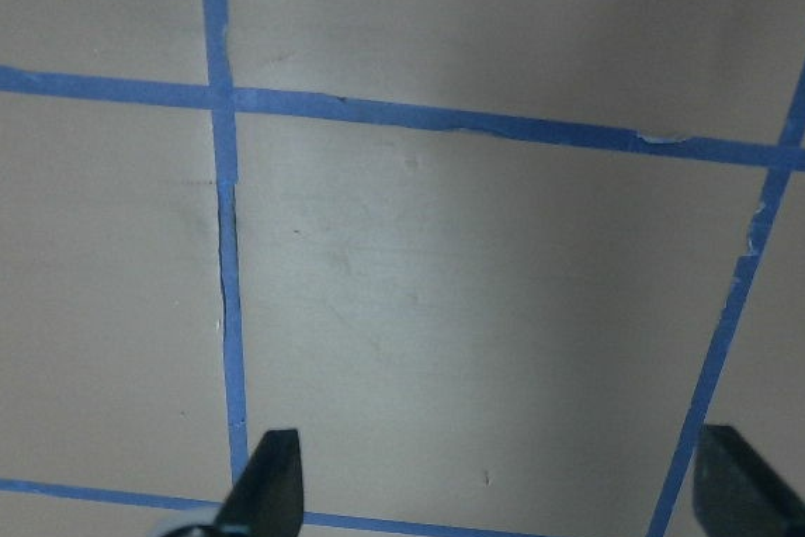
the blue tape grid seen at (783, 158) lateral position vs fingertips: 127 millimeters to the right
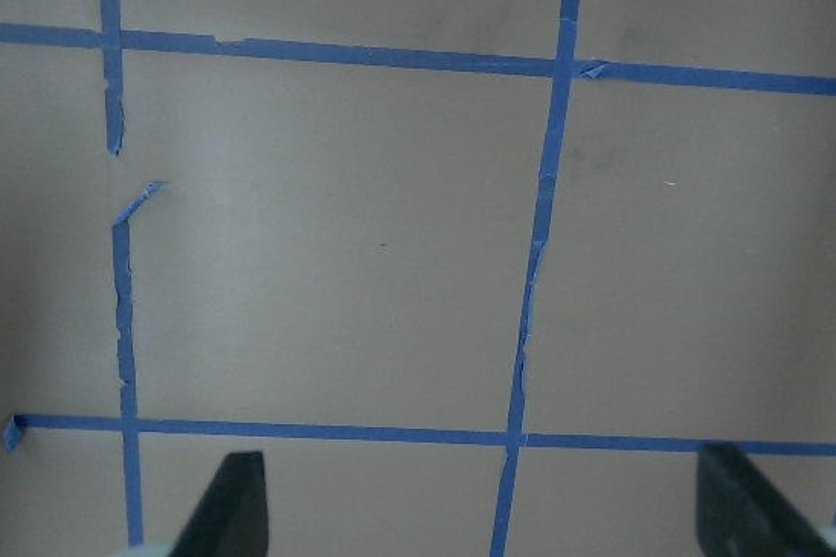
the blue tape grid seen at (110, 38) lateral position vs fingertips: 181 millimeters to the left
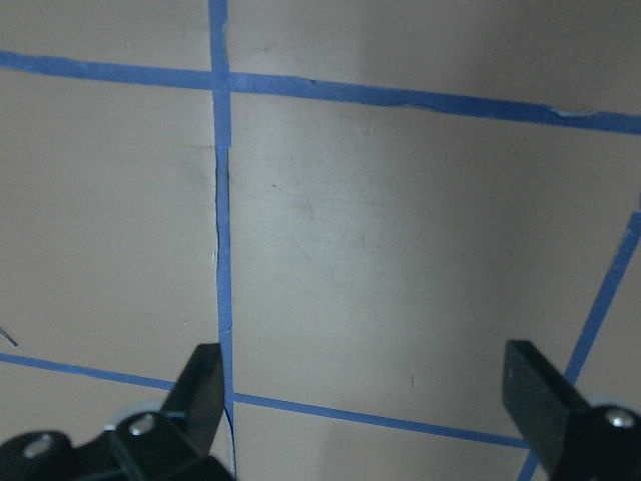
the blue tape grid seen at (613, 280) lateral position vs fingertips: 155 millimeters to the right
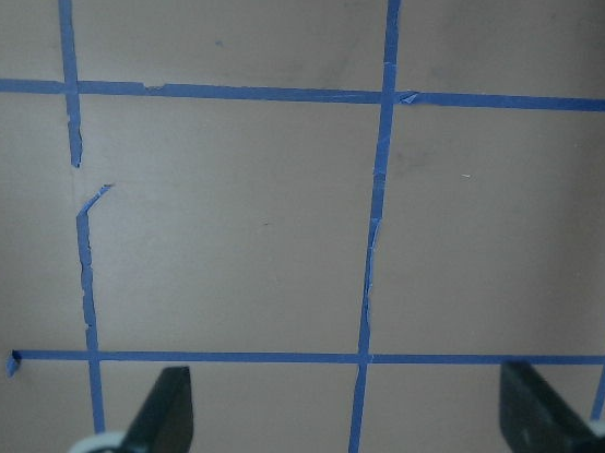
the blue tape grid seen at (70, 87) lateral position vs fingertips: 193 millimeters to the left
